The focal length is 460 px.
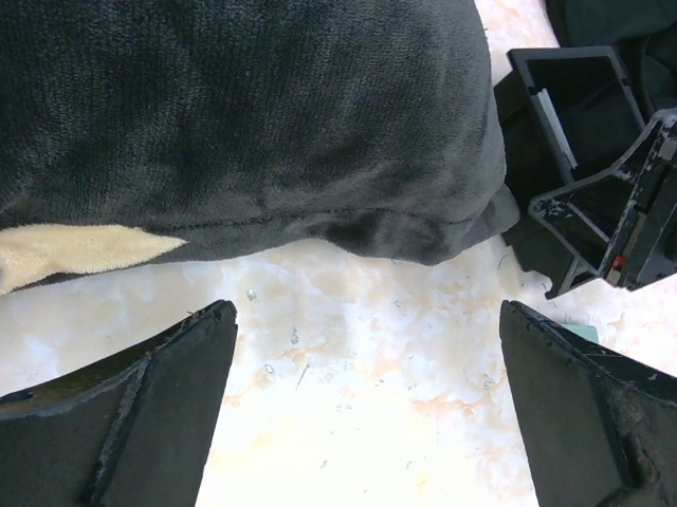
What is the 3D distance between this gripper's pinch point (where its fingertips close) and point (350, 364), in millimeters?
165

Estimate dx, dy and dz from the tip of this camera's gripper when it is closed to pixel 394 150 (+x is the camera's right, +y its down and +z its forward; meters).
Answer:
(0.014, -0.063, 0.043)

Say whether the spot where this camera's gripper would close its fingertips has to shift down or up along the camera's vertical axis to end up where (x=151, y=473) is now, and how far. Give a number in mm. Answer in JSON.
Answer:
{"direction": "down", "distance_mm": 25}

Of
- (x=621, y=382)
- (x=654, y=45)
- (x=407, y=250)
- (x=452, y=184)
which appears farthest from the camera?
(x=654, y=45)

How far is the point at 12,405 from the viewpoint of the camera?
7.1 cm

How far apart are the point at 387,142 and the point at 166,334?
0.116 metres

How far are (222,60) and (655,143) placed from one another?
0.689 ft

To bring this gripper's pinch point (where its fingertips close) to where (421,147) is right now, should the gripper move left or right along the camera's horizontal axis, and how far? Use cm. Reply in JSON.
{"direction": "right", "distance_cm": 2.7}

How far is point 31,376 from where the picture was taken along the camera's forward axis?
24.1cm

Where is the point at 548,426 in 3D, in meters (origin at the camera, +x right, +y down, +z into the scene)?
(0.050, 0.041, 0.105)

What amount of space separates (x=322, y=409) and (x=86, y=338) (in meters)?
0.142

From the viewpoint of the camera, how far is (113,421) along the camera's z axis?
0.262 ft

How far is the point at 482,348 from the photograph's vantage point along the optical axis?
34.6 cm

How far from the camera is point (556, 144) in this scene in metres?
0.315

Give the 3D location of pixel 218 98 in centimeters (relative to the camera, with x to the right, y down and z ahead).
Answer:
(-3.8, -4.9, 14.7)

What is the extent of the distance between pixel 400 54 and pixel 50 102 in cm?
11.1

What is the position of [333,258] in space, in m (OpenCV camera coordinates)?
(-0.003, 0.003, 0.318)

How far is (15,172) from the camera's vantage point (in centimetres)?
13.6

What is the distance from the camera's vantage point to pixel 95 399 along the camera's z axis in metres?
0.075

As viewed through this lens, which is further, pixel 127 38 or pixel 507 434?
pixel 507 434

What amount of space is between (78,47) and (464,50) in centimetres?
13.8

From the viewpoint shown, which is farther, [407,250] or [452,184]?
[407,250]

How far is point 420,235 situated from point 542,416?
0.158 metres

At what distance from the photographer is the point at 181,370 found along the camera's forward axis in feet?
0.350

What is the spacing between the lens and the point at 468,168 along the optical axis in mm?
217

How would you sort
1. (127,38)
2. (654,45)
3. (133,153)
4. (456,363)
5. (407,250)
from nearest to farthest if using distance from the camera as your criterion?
(127,38) → (133,153) → (407,250) → (456,363) → (654,45)

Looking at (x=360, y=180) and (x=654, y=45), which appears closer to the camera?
(x=360, y=180)
